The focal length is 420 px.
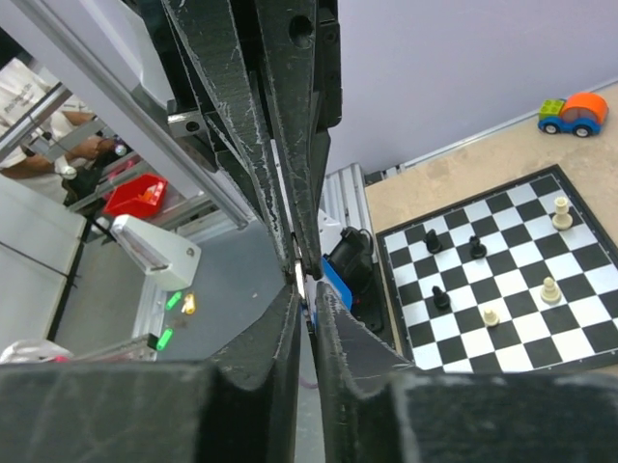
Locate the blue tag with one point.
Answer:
(334,281)

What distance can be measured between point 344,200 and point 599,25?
535 mm

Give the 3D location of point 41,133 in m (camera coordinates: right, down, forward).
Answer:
(-0.707, -0.258, 1.102)

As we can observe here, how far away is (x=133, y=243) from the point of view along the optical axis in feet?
2.86

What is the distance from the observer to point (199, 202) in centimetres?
121.3

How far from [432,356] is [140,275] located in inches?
84.53

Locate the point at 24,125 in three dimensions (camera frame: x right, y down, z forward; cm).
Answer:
(-69.6, -25.9, 102.1)

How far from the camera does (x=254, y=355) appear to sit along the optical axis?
0.08m

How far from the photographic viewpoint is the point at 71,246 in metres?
2.90

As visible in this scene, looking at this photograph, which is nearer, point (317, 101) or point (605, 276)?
point (317, 101)

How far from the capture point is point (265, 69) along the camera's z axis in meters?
0.14

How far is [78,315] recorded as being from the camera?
8.188ft

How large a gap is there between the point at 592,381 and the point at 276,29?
0.13 metres

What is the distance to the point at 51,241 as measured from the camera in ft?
9.09

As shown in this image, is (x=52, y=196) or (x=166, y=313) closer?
(x=166, y=313)

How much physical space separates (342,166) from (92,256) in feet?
8.08

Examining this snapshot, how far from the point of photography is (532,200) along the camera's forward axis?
0.65 meters

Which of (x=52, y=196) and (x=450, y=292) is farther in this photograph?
(x=52, y=196)
